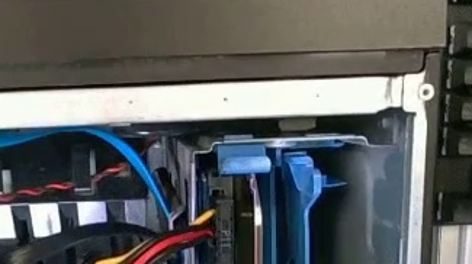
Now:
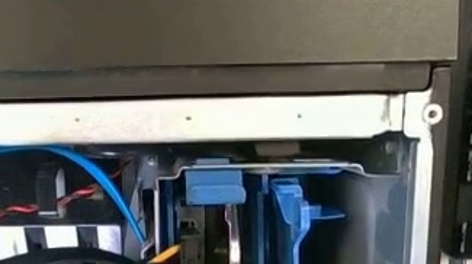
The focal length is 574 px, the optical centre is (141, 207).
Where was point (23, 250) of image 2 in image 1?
[57, 224]
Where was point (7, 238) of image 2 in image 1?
[42, 214]
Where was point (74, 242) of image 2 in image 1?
[104, 217]
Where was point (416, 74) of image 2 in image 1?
[412, 59]
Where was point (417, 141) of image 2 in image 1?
[413, 115]
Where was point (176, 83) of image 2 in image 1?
[214, 69]
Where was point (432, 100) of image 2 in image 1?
[425, 81]
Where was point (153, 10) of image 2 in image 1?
[195, 8]
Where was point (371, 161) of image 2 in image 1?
[370, 135]
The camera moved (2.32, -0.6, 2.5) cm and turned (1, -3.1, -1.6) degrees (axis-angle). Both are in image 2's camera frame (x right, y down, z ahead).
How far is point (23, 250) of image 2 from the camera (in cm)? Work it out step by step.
Match in image 1: (57, 224)
Lens distortion: small
Corrected for the turn = (57, 224) rotated by (-1, 3.1, 1.6) degrees = (88, 232)
Disparity in x = 88 − 23 = 65 px
Pixels from centre = 88 − 141 = -53 px
Depth = (focal length × move right − pixels from centre × move ahead) / disparity = (574 × 2.32 − (-53) × 2.5) / 65 = (1331.68 − (-132.5)) / 65 = 1464.18 / 65 = 22.5 cm
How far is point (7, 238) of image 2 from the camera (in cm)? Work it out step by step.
Match in image 1: (42, 214)
Lens distortion: small
Corrected for the turn = (42, 214) rotated by (-1, 3.1, 1.6) degrees = (73, 222)
Disparity in x = 73 − 7 = 66 px
Pixels from centre = 73 − 141 = -68 px
Depth = (focal length × move right − pixels from centre × move ahead) / disparity = (574 × 2.32 − (-68) × 2.5) / 66 = (1331.68 − (-170)) / 66 = 1501.68 / 66 = 22.8 cm
